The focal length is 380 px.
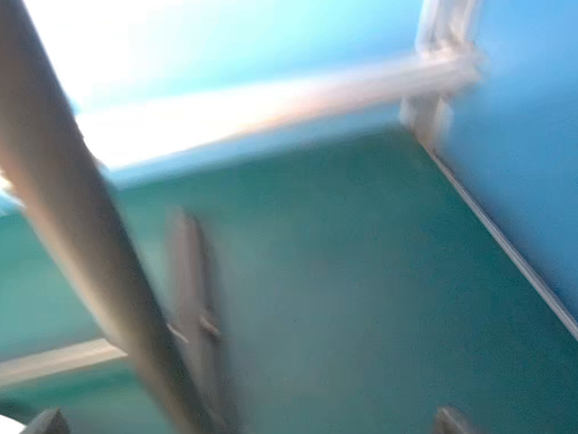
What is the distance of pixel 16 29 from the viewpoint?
0.079m

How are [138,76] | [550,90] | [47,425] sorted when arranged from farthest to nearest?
[138,76] > [550,90] > [47,425]

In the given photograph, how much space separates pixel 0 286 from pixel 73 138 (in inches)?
14.82

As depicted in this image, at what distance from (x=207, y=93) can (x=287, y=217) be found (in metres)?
0.160

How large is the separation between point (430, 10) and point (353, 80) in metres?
0.101

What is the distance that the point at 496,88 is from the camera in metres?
0.411

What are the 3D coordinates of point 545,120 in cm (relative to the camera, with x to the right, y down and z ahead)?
(21.6, -7.7, 36.4)

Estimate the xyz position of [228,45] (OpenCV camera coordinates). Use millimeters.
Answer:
(-67, -169, 402)

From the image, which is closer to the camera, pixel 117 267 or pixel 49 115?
pixel 49 115

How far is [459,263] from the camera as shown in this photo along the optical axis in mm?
384

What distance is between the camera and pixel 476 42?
429 mm

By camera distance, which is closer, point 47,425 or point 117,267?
point 47,425

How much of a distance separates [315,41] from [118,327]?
36.7 centimetres

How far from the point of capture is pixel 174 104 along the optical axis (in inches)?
16.46

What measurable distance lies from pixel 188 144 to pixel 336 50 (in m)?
0.189

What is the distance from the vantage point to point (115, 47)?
14.63 inches

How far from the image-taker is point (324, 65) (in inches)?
17.45

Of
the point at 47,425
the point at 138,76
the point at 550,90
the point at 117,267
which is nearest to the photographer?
the point at 47,425

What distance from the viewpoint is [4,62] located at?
0.078 meters

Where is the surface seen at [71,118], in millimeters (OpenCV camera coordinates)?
(-60, -25, 98)

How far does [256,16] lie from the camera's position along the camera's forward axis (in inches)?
15.48

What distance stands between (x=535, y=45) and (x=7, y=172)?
40.8cm

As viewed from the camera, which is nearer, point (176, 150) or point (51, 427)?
point (51, 427)
